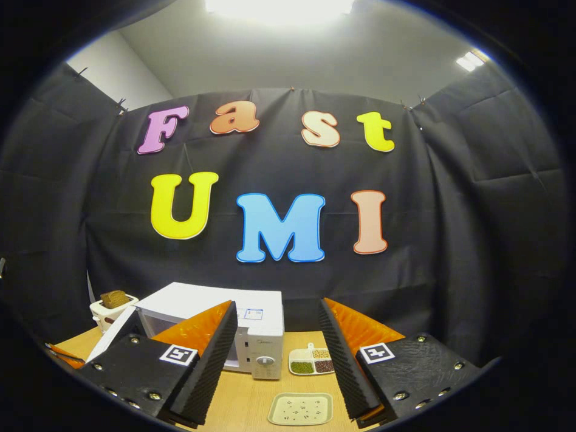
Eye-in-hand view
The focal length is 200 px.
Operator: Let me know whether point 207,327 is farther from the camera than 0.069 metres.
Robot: Yes
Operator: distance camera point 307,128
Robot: ~0.765 metres
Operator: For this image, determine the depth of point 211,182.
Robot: ~0.692 metres
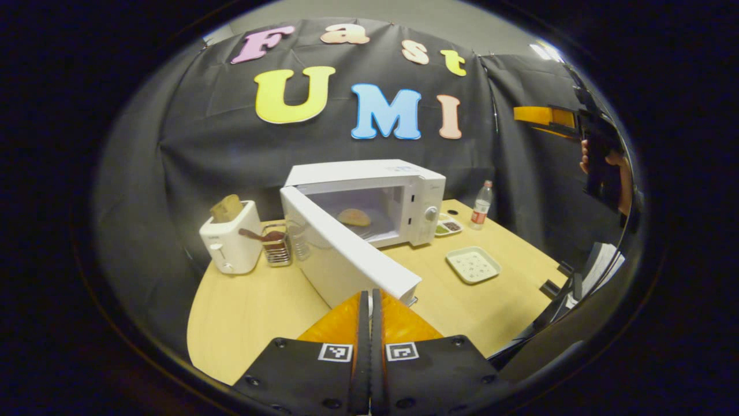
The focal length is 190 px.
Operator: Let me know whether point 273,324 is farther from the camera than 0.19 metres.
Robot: Yes
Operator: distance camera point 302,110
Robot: ~0.598 metres
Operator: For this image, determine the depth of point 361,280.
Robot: ~0.167 metres
